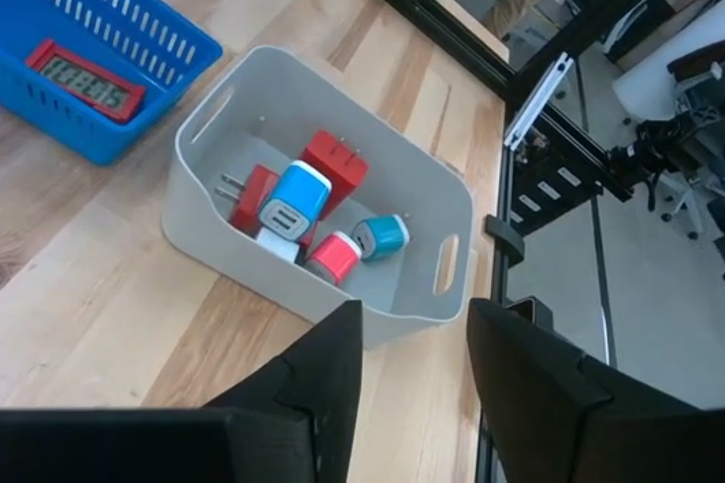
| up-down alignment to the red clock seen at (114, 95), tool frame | 5 cm up |
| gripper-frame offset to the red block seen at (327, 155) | 5 cm to the left; 0 cm up; 22 cm forward |
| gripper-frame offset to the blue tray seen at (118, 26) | 20 cm to the left; 9 cm up; 25 cm forward |
